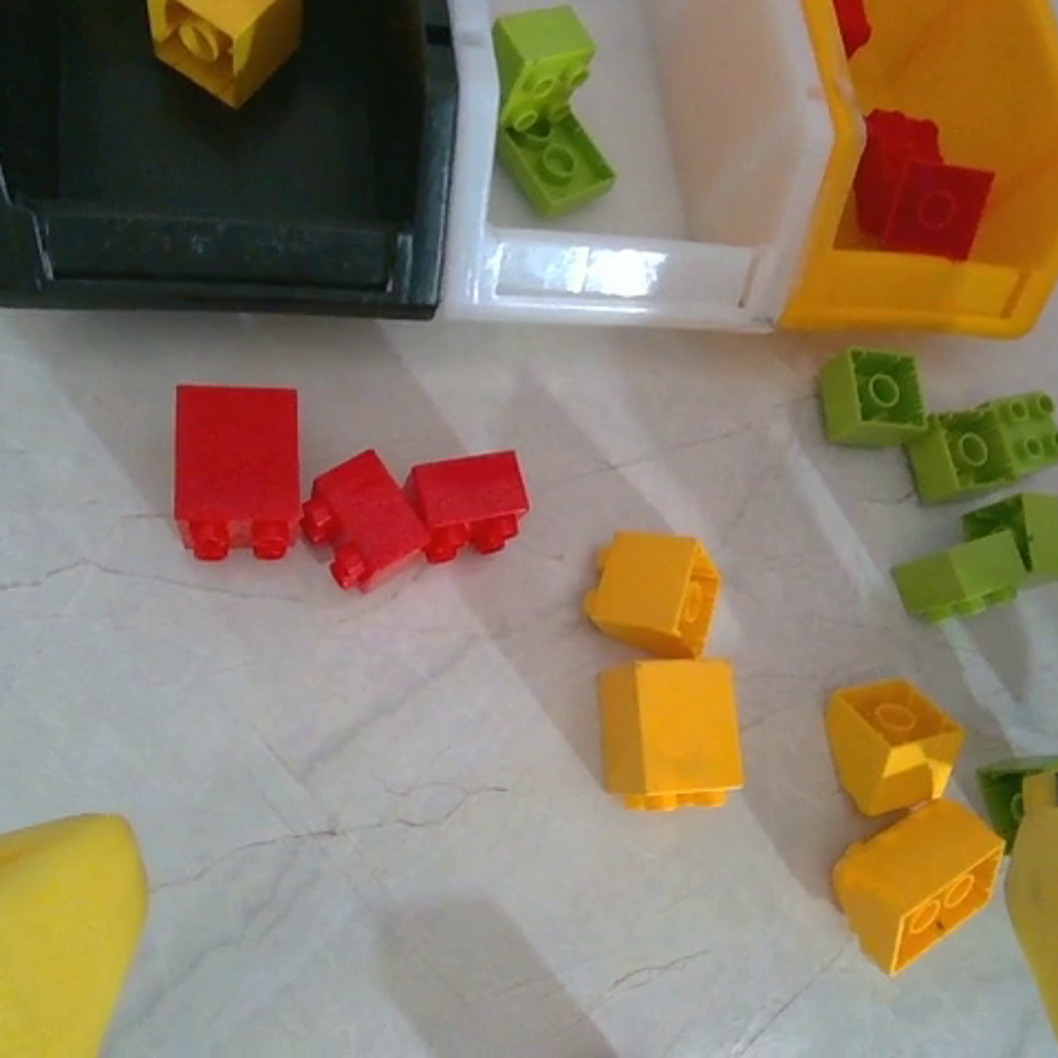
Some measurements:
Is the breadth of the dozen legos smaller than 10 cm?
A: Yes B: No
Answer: A
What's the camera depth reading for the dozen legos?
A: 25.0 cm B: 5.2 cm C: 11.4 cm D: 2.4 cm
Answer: A
